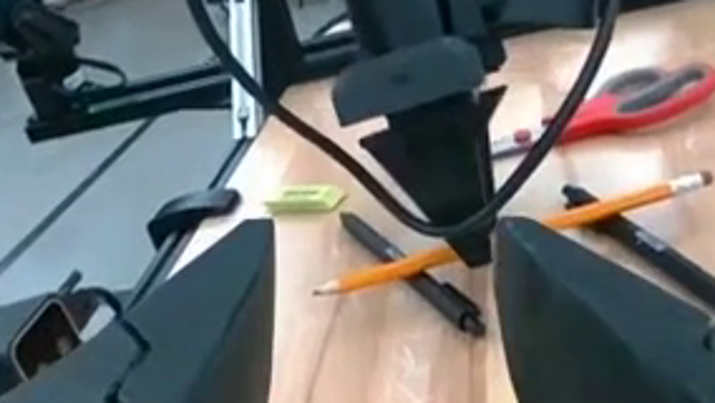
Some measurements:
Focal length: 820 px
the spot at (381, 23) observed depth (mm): 355
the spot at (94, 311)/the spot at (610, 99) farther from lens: spot at (610, 99)
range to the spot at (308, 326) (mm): 391
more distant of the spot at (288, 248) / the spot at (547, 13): spot at (288, 248)
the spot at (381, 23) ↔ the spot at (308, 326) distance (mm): 146
